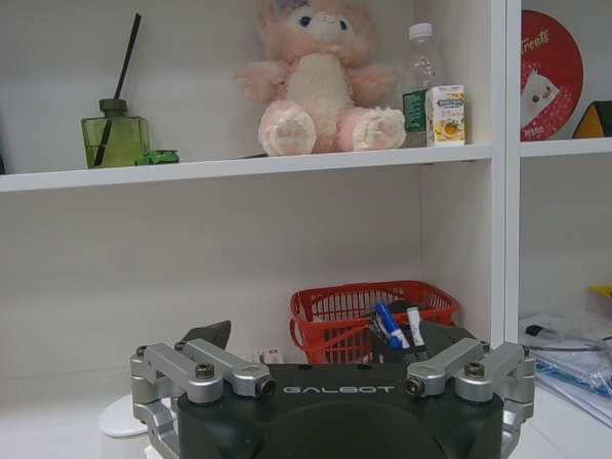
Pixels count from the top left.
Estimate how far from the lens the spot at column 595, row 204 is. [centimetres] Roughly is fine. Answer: 78
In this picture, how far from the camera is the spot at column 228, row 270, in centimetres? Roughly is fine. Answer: 72
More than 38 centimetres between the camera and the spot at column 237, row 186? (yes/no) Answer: Yes.
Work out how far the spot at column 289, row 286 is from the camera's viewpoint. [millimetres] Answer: 739
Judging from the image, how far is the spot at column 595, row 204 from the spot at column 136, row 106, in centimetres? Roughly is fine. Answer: 87
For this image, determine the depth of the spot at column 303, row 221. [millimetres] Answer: 727
